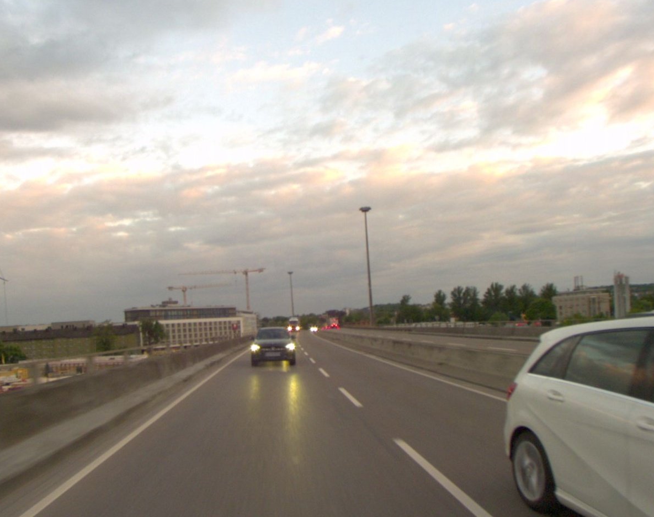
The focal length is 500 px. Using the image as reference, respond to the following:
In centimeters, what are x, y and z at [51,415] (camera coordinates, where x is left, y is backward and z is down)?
(410, -679, 230)

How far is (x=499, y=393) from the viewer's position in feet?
15.6

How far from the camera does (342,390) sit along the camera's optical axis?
12815 mm

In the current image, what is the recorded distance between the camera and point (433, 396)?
1155 cm

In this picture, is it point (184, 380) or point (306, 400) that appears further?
point (184, 380)

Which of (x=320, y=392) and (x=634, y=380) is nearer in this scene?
(x=634, y=380)

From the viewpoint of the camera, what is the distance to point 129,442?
710 cm

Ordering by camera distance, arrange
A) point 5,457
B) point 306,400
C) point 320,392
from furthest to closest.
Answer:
point 320,392
point 306,400
point 5,457

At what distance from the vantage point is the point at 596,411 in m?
3.35

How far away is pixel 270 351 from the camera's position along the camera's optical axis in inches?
827

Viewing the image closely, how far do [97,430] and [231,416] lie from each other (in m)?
2.72

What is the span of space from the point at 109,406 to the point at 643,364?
8718 mm

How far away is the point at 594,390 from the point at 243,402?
874cm

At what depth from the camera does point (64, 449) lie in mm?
5992

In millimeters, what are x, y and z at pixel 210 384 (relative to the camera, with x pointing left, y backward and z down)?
(3577, -14724, 3812)

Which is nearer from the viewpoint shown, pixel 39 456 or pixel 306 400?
pixel 39 456

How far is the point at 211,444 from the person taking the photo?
6914 millimetres

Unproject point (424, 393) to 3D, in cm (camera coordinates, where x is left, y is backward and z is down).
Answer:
(-232, -1210, 326)

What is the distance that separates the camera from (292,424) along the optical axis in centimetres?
844

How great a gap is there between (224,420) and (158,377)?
527cm

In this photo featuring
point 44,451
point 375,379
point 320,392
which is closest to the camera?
point 44,451

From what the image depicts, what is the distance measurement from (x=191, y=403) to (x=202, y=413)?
4.81 feet

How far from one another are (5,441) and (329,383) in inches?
392
